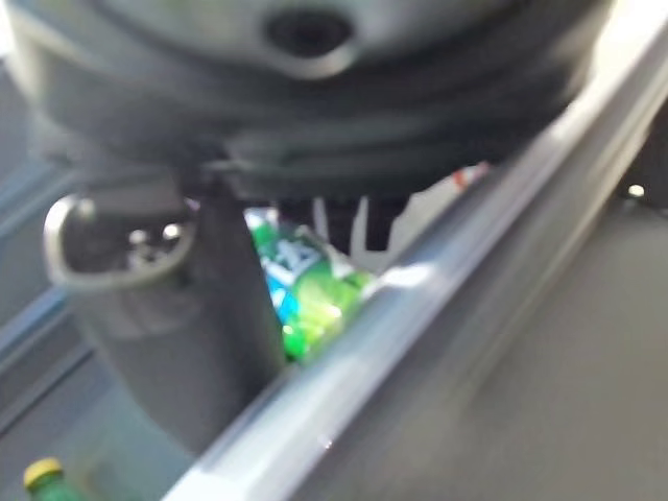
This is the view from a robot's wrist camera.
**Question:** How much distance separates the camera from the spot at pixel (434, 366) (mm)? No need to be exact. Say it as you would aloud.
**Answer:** one hundred nine millimetres

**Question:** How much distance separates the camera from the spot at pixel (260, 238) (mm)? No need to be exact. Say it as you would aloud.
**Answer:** one hundred fourteen millimetres

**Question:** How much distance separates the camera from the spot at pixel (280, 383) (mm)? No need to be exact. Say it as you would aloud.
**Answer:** seventy-nine millimetres

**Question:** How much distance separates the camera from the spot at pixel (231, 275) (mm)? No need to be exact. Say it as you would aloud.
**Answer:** sixty-one millimetres

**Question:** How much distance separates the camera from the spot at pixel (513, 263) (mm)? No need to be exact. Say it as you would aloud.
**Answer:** one hundred seventeen millimetres

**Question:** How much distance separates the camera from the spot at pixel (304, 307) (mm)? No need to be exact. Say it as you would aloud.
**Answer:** one hundred seven millimetres

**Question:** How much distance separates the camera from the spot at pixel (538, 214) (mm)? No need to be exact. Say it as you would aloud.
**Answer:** one hundred twelve millimetres

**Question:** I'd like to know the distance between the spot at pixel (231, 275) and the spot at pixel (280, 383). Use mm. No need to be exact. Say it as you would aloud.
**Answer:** thirty-four millimetres

